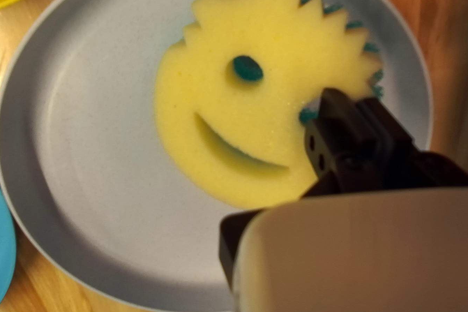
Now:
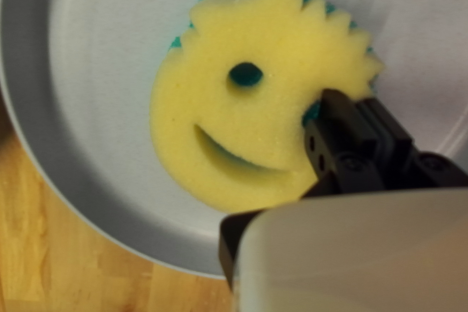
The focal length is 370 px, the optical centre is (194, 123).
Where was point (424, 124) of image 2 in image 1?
hidden
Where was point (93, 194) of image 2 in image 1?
[115, 274]
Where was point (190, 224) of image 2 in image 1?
[200, 274]
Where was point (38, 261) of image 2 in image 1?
out of view
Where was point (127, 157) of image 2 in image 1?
[131, 239]
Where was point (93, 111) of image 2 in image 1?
[93, 214]
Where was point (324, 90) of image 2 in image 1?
moved
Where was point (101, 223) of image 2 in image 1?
[127, 296]
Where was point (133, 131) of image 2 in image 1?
[127, 219]
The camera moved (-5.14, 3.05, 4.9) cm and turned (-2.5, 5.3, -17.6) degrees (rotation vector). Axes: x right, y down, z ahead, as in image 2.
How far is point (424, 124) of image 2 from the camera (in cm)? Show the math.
In image 1: hidden, so can't triangulate
Depth ≈ 20.3 cm
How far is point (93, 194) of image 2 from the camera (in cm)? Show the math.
In image 1: (115, 274)
Lens distortion: small
Corrected for the turn = (115, 274) rotated by (2.5, -5.3, 17.6) degrees = (40, 223)
Parallax in x = 40 - 93 = -53 px
Pixels from centre = 40 - 194 = -154 px
Depth = (focal length * move right - pixels from centre * move ahead) / parallax = (370 * (-5.14) - (-154) * 4.9) / (-53) = (-1901.8 - (-754.6)) / (-53) = -1147.2 / (-53) = 21.6 cm
